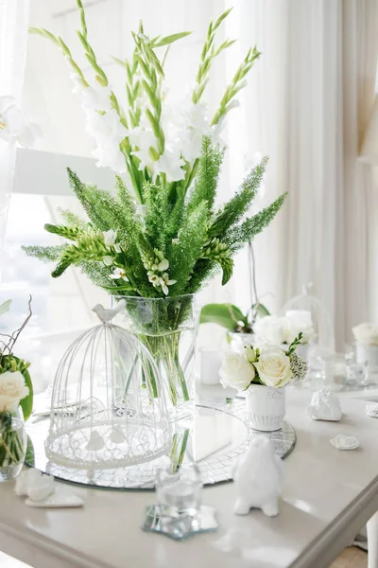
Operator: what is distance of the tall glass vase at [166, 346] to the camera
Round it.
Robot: 1.8 metres
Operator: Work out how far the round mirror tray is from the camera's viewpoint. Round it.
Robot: 1.7 metres
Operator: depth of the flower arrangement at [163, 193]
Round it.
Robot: 1.7 metres
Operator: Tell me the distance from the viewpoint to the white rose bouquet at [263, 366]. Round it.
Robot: 1.7 metres
